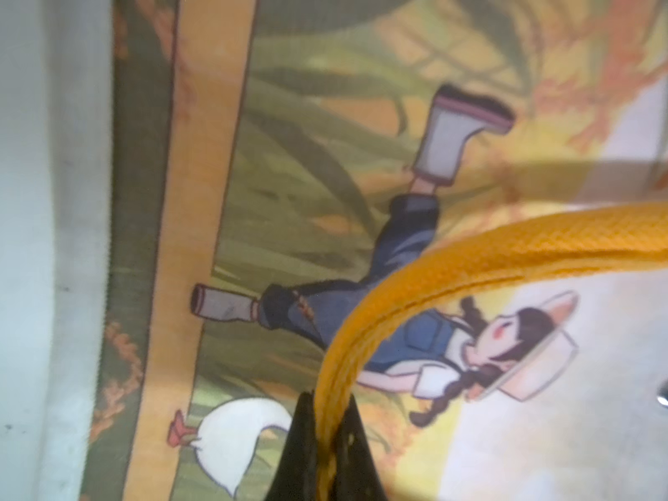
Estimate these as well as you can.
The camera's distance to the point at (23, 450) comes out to 4 inches.
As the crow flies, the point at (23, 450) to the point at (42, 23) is 5 inches.
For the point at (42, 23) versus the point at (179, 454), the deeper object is the point at (179, 454).
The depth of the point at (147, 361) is 4 inches.
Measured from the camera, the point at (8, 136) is 3 inches away.
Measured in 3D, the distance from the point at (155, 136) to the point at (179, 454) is 4 inches.
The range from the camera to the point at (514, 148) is 3 inches.
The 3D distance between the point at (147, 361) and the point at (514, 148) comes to 5 inches.
